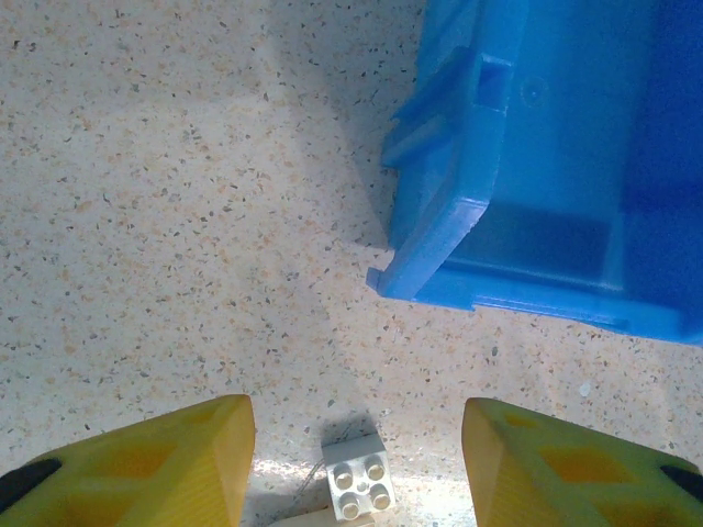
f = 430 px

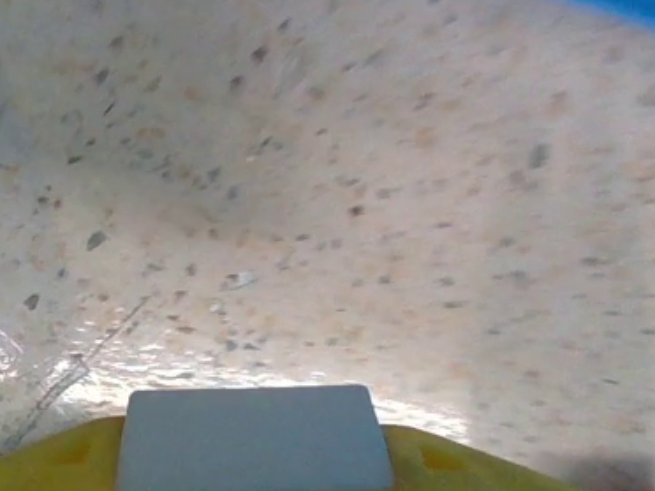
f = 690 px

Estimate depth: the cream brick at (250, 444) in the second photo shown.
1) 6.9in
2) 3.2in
2) 3.2in
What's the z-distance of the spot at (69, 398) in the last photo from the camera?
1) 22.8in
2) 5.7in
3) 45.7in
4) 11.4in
2) 5.7in
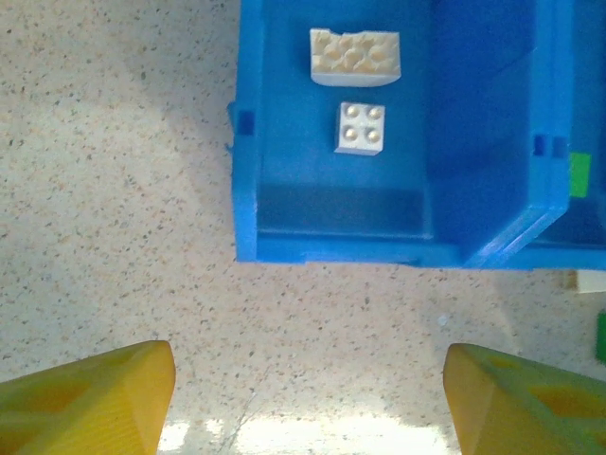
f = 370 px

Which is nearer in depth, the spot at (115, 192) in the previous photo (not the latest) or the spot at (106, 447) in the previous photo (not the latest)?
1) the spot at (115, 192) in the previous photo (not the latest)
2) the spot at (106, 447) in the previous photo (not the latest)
2) the spot at (106, 447) in the previous photo (not the latest)
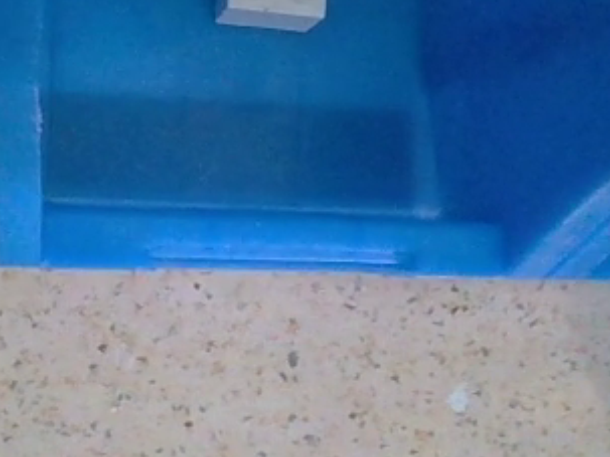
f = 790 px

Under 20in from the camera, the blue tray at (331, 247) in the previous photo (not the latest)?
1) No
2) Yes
2) Yes
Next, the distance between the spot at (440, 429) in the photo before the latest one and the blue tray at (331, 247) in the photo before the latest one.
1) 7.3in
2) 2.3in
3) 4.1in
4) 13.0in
1) 7.3in
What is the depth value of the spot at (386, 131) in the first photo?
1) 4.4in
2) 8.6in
2) 8.6in
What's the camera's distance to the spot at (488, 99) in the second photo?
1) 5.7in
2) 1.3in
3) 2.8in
1) 5.7in
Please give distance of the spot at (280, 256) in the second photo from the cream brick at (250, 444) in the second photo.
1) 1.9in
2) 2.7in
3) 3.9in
2) 2.7in
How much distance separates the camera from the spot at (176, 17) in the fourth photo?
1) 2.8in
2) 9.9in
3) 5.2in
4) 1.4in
2) 9.9in
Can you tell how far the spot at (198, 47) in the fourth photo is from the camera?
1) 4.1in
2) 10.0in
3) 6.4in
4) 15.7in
2) 10.0in
